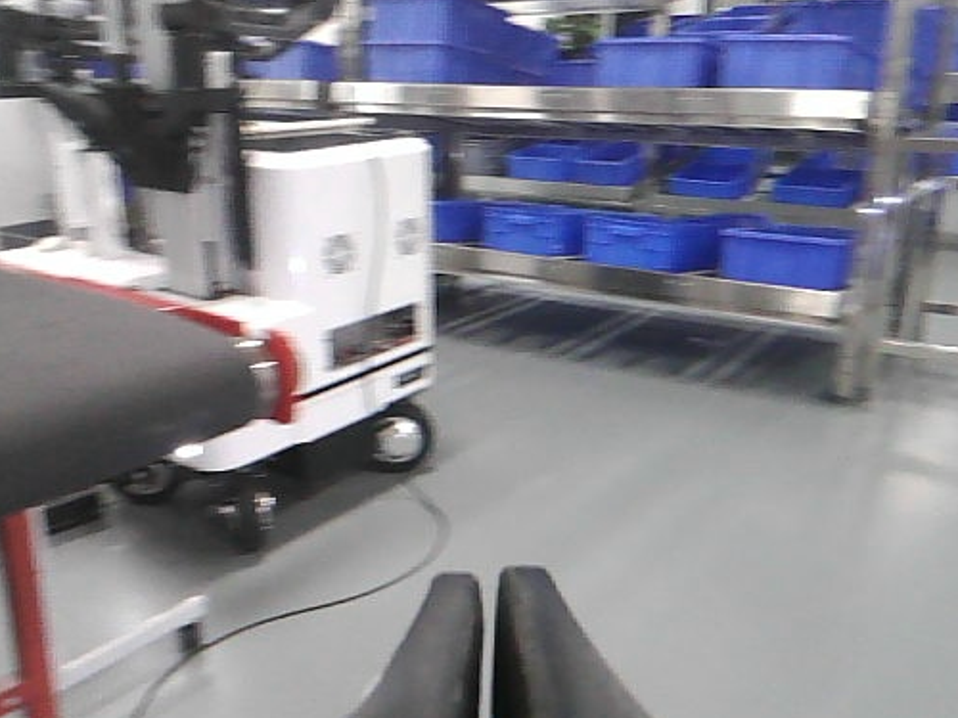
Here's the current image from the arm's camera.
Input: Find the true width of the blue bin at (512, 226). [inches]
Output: Approximately 6.5 inches.
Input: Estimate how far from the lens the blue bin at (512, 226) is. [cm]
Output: Approximately 333.4 centimetres.
